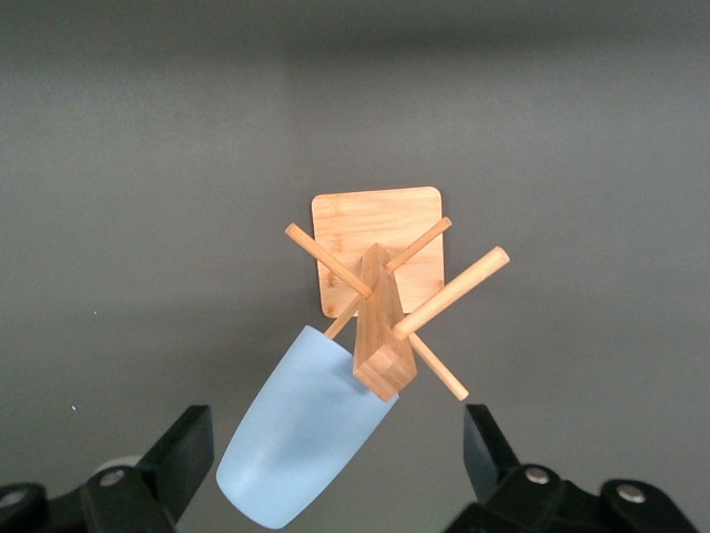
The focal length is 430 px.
I'm wondering how far the spot at <165, 294> is from the spot at <600, 117>. Use centimeters. Leave out the unit.
Answer: 60.3
How far do you reckon the spot at <274, 102> is from the spot at <605, 109>? Use centimeters. Leave out the unit.
Answer: 40.5
I'd like the distance from the camera to the spot at <605, 109>. Use centimeters. Leave out the unit.
Answer: 51.9
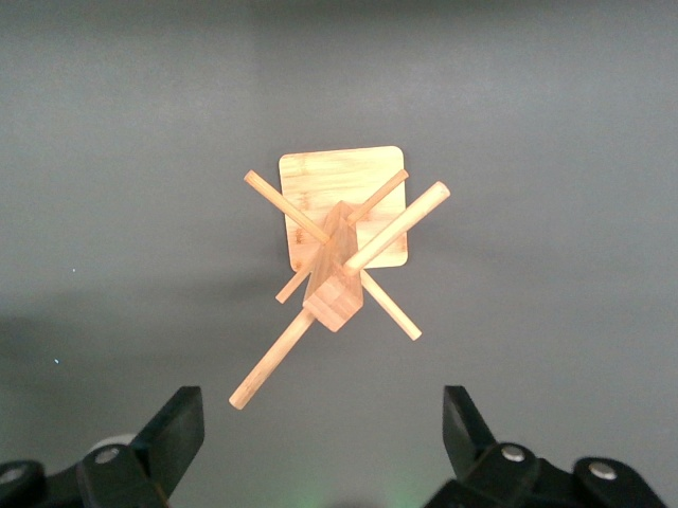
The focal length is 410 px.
I'm wondering how far the spot at <158, 205> is from the spot at <72, 207>. Use centimeters. Leave out the unit.
Answer: 12.1
How far do you reckon the spot at <585, 396> is from the spot at <500, 206>? Use centimeters. Leave out the unit.
Answer: 33.2
I'd like the distance from the camera to the spot at <382, 313>. Use centimeters. Leave out the unit.
Answer: 59.6
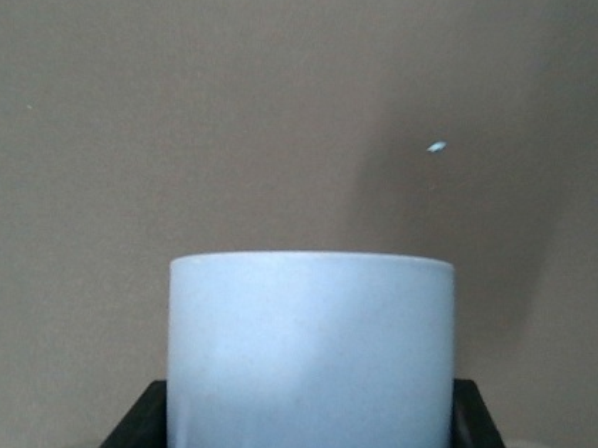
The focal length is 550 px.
I'm wondering how far the spot at <585, 88> is from the spot at <390, 373>. Use centimeters. Leave out the unit.
Answer: 21.6
How far do you reckon the spot at <184, 423> is from the spot at <180, 117>? Use centimeters. Leave out the unit.
Answer: 18.4
I'd like the distance from the camera to the spot at <318, 90>. Use centimeters. Leave out the unit.
Answer: 27.4
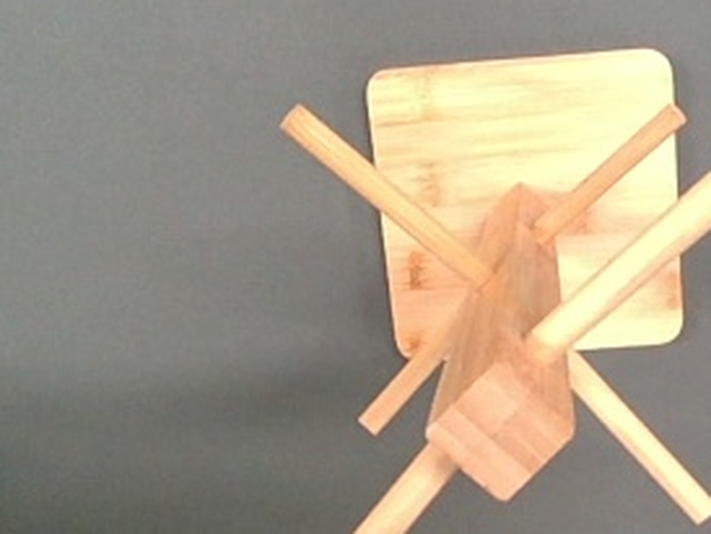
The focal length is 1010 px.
I'm wondering how far the spot at <616, 9> is from the spot at <533, 322>. Use centimeters. Leave out the unit.
Answer: 30.9
How far do you reckon the spot at <325, 278> is from the spot at <71, 198>? Use centimeters. Leave out the unit.
Answer: 14.8
I'd like the distance from the camera to the spot at <1, 384>. Use centimeters. Leave out the unit.
Answer: 62.6
